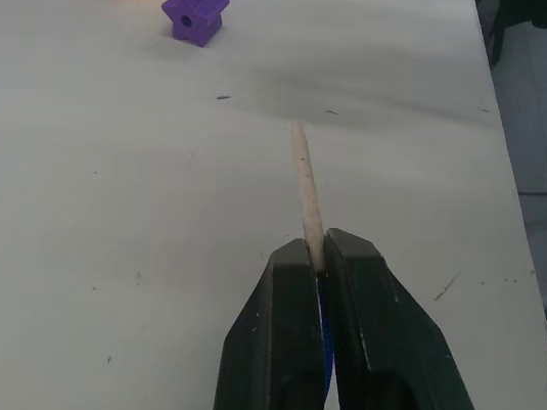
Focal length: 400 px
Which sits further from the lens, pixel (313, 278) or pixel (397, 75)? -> Pixel (397, 75).
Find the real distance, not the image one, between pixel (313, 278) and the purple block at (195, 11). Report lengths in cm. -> 21.9 cm.
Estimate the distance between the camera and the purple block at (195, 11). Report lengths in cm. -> 24.2 cm.
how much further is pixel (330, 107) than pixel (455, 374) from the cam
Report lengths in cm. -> 17.3 cm.
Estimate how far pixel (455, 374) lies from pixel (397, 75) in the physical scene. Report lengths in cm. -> 23.2 cm.
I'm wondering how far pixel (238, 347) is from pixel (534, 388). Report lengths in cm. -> 14.3 cm.
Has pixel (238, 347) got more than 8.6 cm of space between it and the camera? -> No.
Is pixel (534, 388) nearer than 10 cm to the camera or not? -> No.
